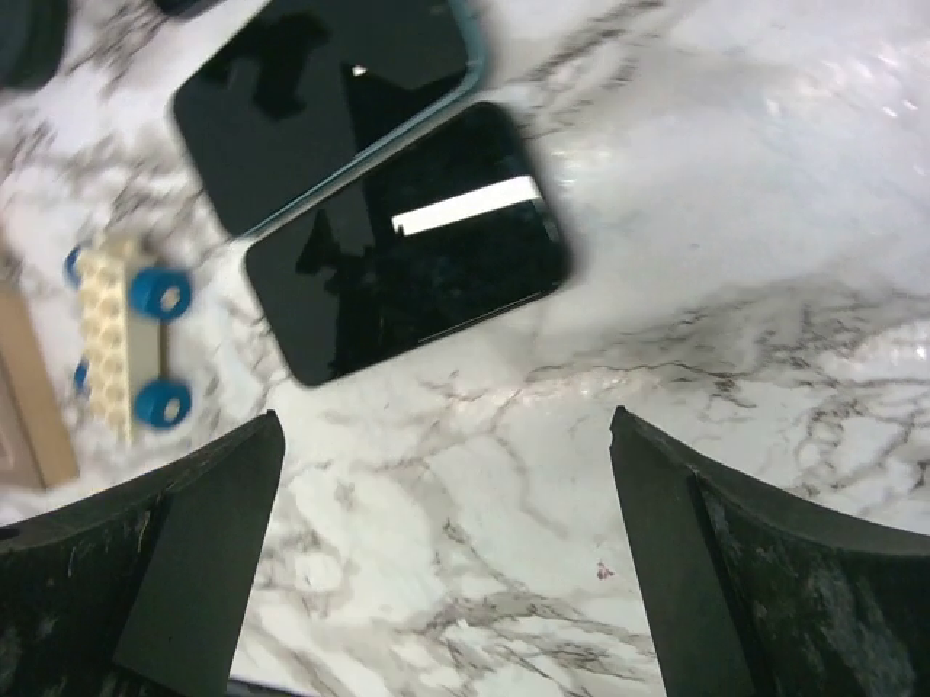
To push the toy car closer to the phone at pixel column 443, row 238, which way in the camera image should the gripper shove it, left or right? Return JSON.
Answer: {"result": "right"}
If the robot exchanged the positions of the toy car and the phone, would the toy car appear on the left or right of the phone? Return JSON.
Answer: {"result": "right"}
